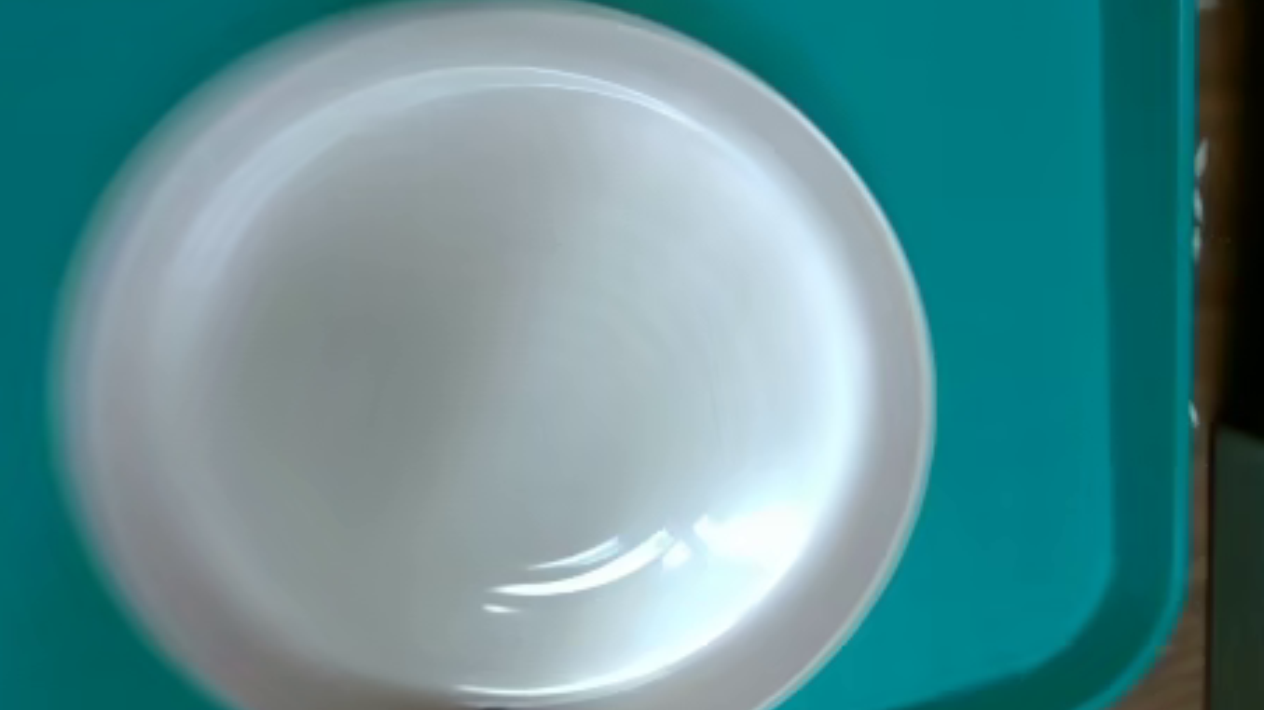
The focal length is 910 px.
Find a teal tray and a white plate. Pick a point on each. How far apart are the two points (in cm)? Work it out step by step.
Teal tray: at (977, 51), depth ≈ 21.6 cm
White plate: at (499, 350), depth ≈ 21.5 cm
Offset across the image ≈ 13.4 cm
Depth offset = 21.6 − 21.5 = 0.1 cm
Total distance = √(offset across the image² + depth offset²) = √(13.4² + 0.1²) = 13.4 cm
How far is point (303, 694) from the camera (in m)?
0.234
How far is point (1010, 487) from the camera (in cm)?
26.0
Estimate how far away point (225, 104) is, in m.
0.191
